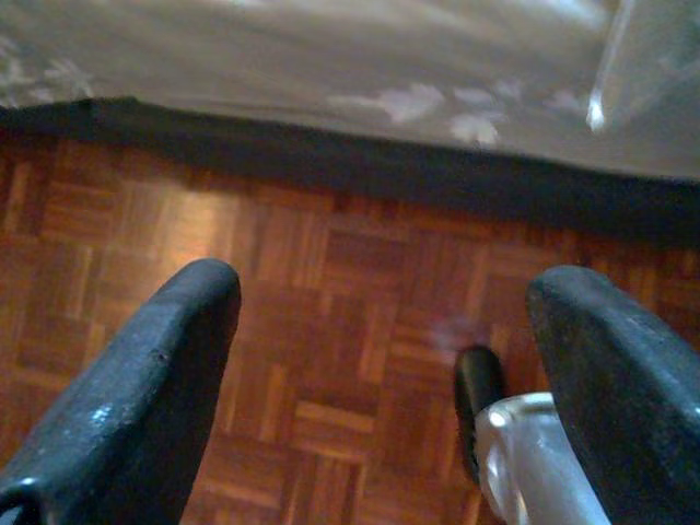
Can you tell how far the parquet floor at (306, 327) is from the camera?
0.668 meters
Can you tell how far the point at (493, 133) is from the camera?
0.358 meters
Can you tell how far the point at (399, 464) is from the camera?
0.656 meters
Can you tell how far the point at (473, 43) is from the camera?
0.268 meters
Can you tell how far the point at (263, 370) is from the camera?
0.666 meters
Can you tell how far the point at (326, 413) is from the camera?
0.660 meters
